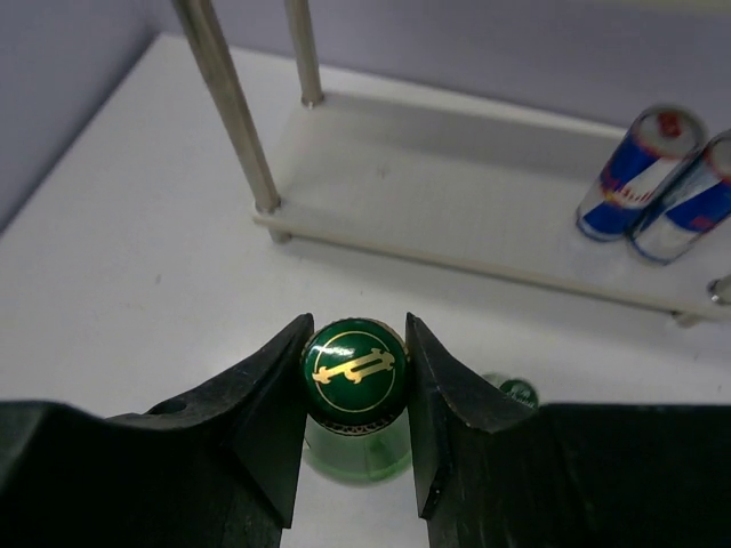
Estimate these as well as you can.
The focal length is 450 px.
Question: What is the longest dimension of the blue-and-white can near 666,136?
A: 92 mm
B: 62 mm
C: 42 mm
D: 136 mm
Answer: D

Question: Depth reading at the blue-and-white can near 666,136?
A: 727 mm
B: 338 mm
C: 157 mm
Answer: B

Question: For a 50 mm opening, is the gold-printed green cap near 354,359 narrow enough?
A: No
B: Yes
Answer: B

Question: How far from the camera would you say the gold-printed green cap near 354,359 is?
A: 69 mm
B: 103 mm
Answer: B

